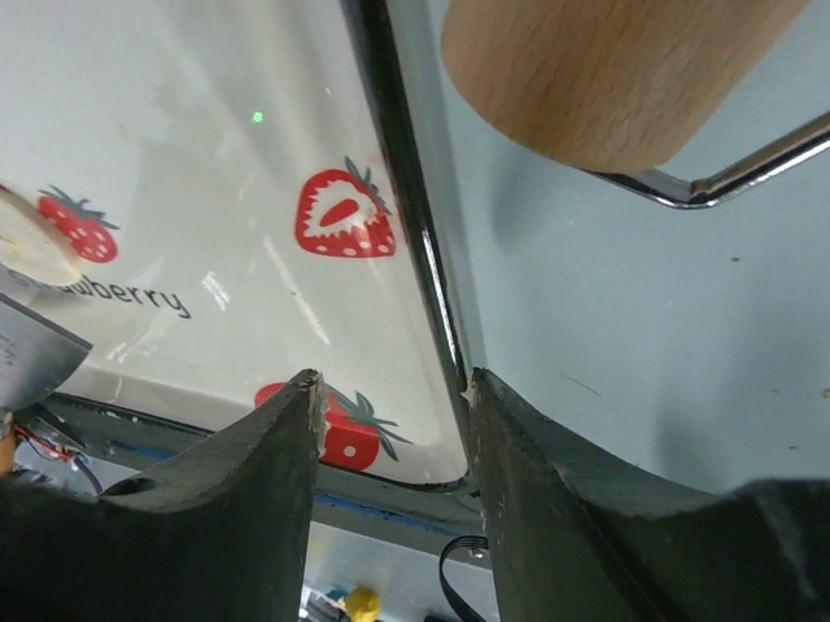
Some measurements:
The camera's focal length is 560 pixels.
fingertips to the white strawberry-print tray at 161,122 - 93 mm
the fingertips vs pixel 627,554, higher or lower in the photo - Higher
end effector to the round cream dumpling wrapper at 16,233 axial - 83 mm
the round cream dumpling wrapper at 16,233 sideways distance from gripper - Left: 152 mm
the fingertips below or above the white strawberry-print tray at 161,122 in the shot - Below
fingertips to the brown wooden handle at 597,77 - 98 mm
